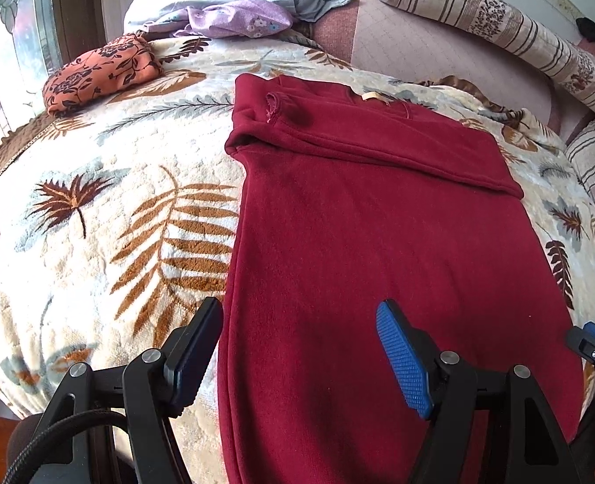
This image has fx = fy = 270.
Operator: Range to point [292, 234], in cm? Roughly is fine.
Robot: Looks like 20cm.
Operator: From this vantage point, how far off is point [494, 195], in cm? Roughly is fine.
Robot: 28cm.
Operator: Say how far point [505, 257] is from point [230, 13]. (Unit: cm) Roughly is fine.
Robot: My estimate is 63cm.
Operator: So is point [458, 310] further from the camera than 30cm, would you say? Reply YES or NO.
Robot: NO
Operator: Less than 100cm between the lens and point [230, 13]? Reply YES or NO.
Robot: YES
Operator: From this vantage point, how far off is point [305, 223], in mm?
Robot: It's about 211mm away.
